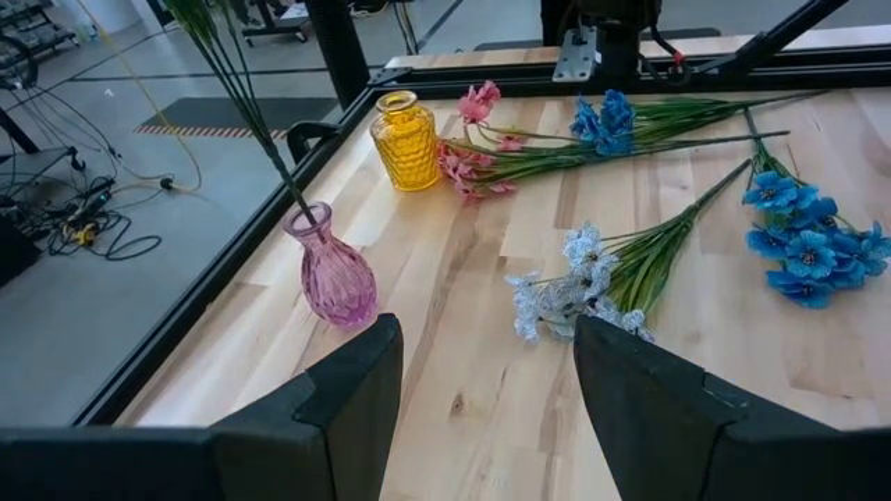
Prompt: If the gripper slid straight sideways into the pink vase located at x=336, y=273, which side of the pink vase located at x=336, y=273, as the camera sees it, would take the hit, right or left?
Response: right

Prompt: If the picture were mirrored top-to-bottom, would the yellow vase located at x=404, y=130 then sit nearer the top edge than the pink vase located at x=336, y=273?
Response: no

